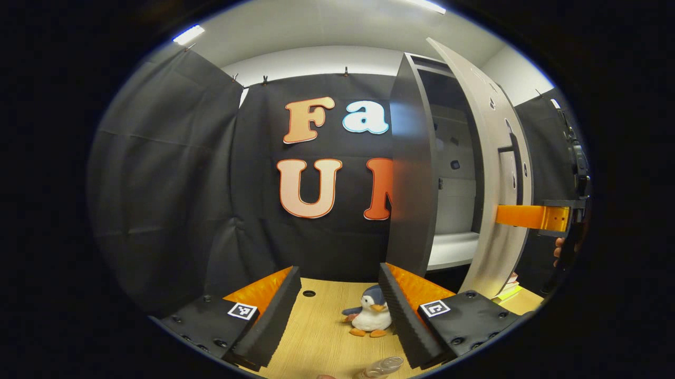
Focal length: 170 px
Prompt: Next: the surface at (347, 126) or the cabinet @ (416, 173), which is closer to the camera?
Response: Looks like the cabinet @ (416, 173).

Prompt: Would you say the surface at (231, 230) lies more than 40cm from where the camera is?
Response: yep

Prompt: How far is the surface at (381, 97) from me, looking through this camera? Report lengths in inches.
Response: Depth: 30.7in.

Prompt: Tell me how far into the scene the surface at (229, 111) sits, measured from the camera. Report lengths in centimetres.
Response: Estimated at 73.3cm.

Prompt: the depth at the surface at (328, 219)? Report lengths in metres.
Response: Roughly 0.760m.

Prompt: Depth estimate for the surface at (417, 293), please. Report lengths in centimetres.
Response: I'd say 8.3cm.

